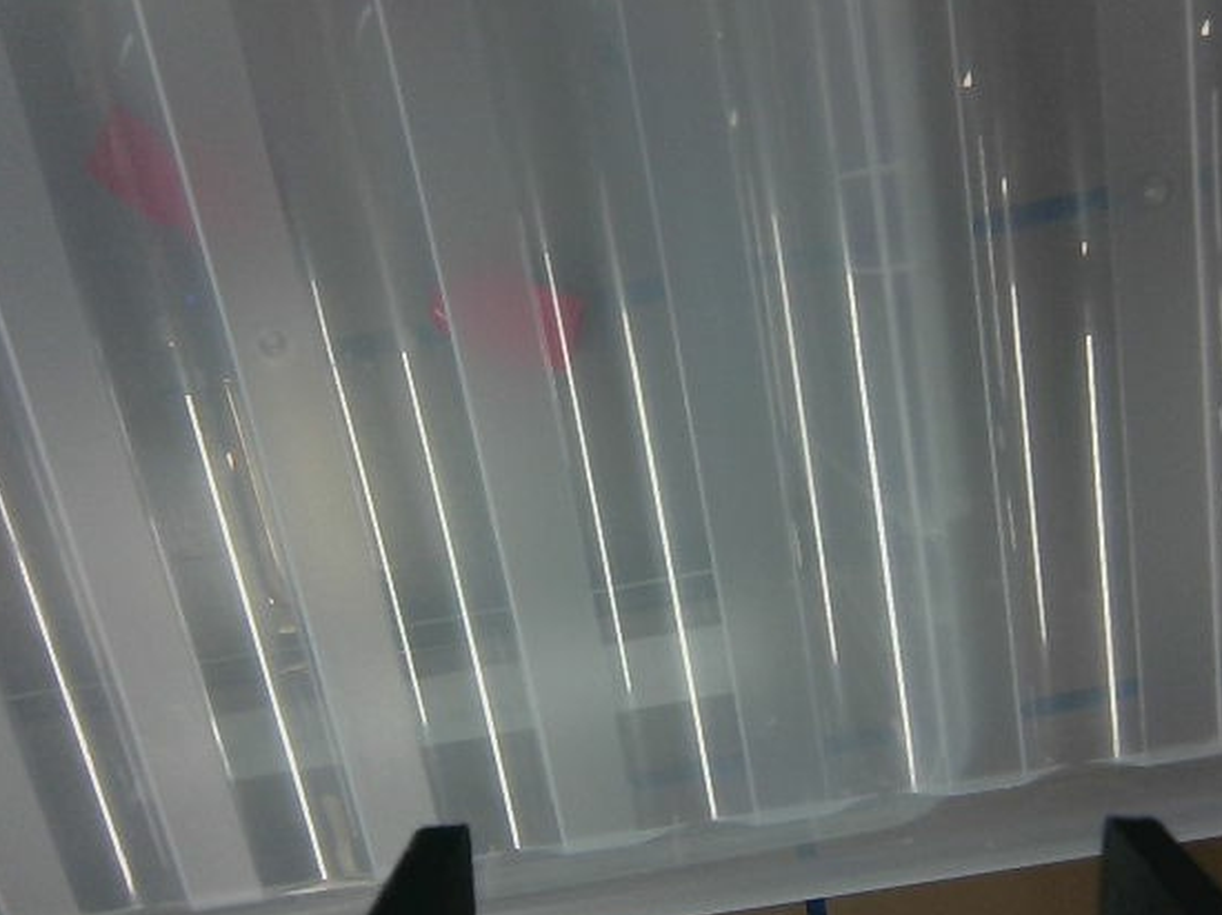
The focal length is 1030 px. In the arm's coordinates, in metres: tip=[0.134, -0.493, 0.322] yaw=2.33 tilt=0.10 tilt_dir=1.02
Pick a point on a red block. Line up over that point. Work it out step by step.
Red block: pixel (134, 163)
Spot straight below the gripper: (732, 569)
Error right in the image ≈ -0.162 m
Error up in the image ≈ 0.122 m
Image right, in the arm's axes = (cos(yaw), sin(yaw)) = (cos(2.33), sin(2.33)) = (-0.688, 0.725)
Image up, in the arm's axes = (-sin(yaw), cos(yaw)) = (-0.725, -0.688)
Move = error right × image right + error up × image up = -0.162 × (-0.688, 0.725) + 0.122 × (-0.725, -0.688) = (0.023, -0.201) m
Goal = tip + move = (0.134, -0.493) + (0.023, -0.201) = (0.157, -0.694) m
Length of the move = √(0.023² + (-0.201)²) = 0.202 m
Lined up before moving (within 0.02 m)? 0.202 ≥ 0.02, so no
